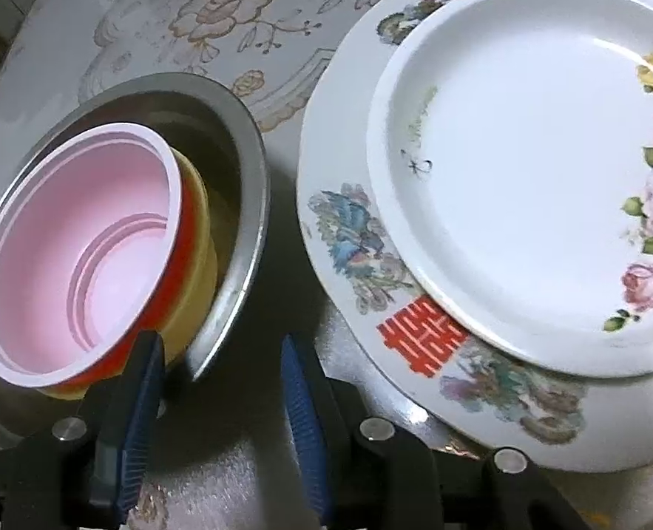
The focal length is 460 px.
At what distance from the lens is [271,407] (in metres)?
0.162

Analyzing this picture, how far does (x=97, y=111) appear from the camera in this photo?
194 millimetres

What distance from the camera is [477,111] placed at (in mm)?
160

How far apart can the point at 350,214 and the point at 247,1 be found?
0.223m

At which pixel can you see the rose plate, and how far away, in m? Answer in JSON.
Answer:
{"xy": [563, 178], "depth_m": 0.142}

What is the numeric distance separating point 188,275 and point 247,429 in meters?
0.066

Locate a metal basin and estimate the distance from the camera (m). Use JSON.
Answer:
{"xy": [231, 178], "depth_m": 0.151}

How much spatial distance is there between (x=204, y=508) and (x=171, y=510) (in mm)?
15

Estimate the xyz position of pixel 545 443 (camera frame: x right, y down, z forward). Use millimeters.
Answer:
(55, 43, 96)

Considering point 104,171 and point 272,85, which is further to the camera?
point 272,85

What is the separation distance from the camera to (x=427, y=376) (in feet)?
0.370

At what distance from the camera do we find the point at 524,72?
0.520 feet

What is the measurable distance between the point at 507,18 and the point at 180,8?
0.882 feet

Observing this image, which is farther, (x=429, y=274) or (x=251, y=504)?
(x=251, y=504)

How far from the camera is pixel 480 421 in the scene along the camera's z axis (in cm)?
10.4

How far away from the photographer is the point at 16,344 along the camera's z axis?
0.155 m

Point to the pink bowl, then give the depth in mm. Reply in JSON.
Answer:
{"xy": [83, 252], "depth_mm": 192}

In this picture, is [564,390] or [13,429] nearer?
[564,390]

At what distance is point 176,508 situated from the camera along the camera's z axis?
15.5 cm

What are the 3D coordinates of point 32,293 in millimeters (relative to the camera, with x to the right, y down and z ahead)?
(-133, 16, 177)

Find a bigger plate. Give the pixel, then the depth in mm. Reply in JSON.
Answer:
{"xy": [349, 222], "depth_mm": 140}
